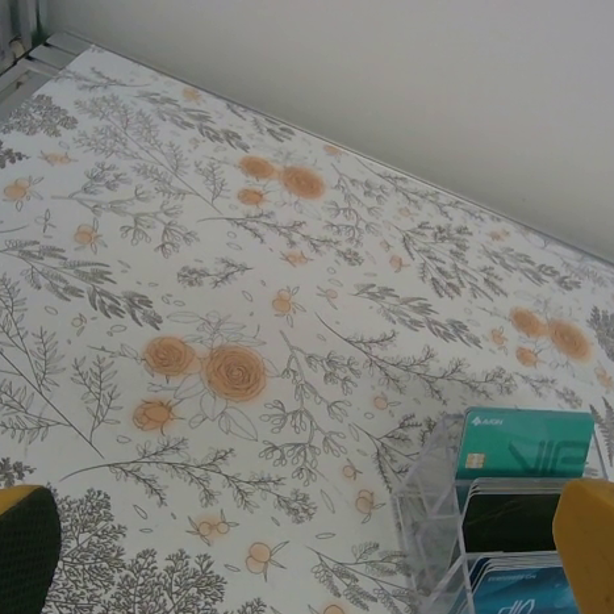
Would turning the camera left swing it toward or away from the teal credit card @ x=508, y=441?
away from
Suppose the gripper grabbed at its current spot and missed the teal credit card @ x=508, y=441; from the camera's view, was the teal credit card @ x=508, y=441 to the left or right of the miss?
right
